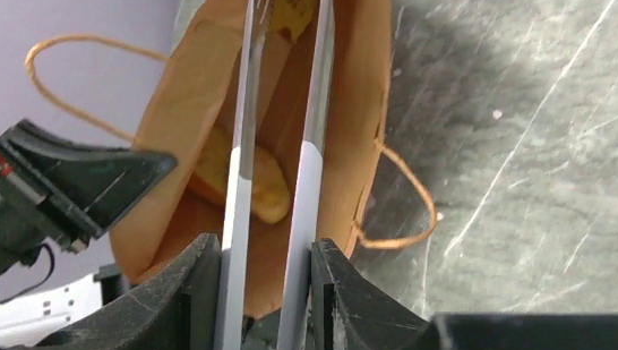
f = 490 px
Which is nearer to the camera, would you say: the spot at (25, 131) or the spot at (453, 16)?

the spot at (25, 131)

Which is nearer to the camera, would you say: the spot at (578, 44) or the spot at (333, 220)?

the spot at (578, 44)

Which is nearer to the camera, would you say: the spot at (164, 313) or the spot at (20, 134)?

the spot at (164, 313)

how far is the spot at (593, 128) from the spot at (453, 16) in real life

15.4 cm

